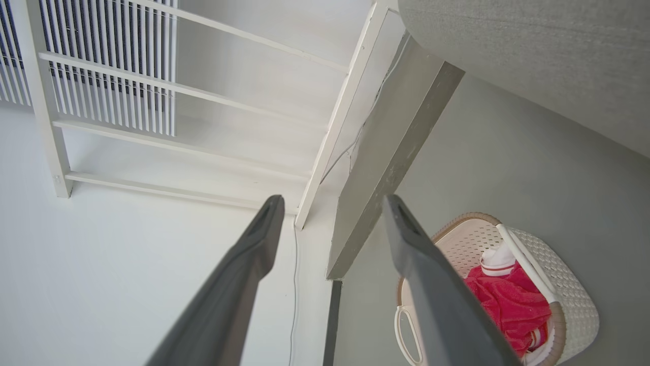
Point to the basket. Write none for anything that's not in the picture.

569,295

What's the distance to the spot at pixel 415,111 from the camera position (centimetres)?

70.7 cm

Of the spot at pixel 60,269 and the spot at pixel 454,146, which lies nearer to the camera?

the spot at pixel 454,146

